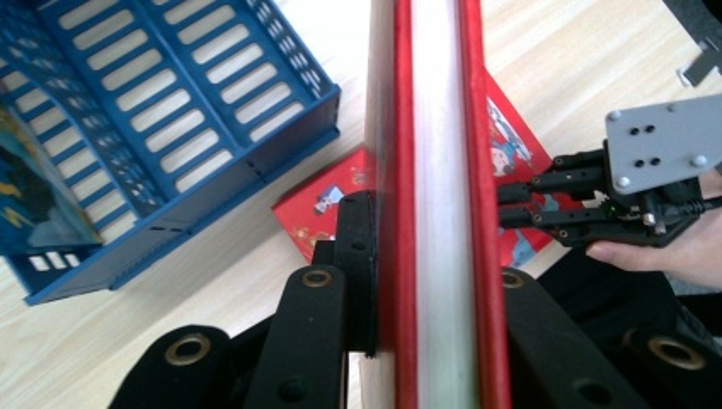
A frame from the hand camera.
Query: Depth-wise, which is further back, the book at 436,128 or the rack at 171,109?
Result: The rack
Query: Is the distance from the camera to the spot at pixel 317,307 greater than the distance to the spot at pixel 126,166?
Result: No
Query: Depth check: is the spot at pixel 624,195 in front of the spot at pixel 336,67 from the camera's point of view?
Result: Yes
Query: camera to the spot at pixel 714,126 distance pls
Result: Roughly 19.1 cm
Query: At what distance from the camera does the spot at pixel 97,43 appear?
Result: Roughly 34.4 cm
Query: What distance is there between the book at 436,128 and the spot at pixel 624,195?
Result: Roughly 22.8 cm
